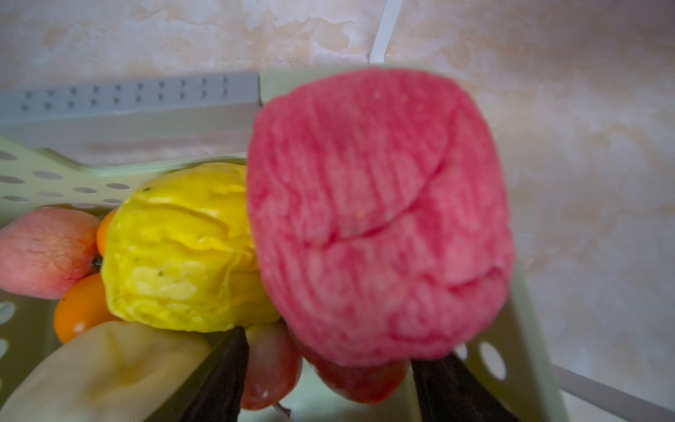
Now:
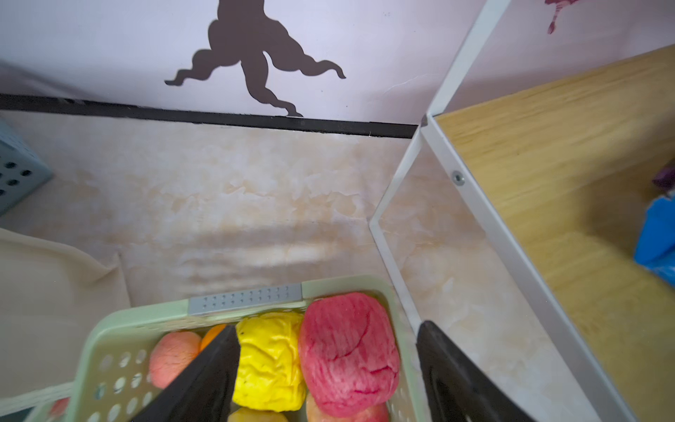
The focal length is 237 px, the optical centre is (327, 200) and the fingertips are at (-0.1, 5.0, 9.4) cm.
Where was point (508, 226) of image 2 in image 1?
out of view
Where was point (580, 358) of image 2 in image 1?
out of view
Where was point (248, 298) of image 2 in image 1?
[131, 96]
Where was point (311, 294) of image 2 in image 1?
[279, 90]
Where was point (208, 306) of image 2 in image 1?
[32, 109]
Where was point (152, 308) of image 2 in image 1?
out of view
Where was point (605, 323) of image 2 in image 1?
out of view
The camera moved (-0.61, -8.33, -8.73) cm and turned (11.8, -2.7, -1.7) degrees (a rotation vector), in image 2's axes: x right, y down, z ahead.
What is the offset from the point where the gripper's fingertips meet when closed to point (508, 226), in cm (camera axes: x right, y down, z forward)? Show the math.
In image 1: out of view, so can't triangulate
Estimated depth ≈ 10.5 cm
Right of the camera = (x - centre x) · depth / focal length = (508 - 327) · 10.5 / 237 = 8.0 cm
Down from the camera = (y - centre y) · depth / focal length = (226 - 200) · 10.5 / 237 = 1.2 cm
Offset = (right, down, depth) - fingertips = (8.0, 1.2, 10.5) - (-0.1, 5.0, 9.4) = (8.1, -3.8, 1.1) cm
Would closing now pinch that exact spot? no
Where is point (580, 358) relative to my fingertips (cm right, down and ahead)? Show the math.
In image 1: out of view, so can't triangulate
Estimated depth ≈ 8.8 cm
Right of the camera ≈ 9.4 cm
Down from the camera ≈ 5.5 cm
Offset = (right, down, depth) - fingertips = (9.4, 5.5, 8.8) - (-0.1, 5.0, 9.4) = (9.5, 0.5, -0.6) cm
Would closing now pinch that exact spot? no
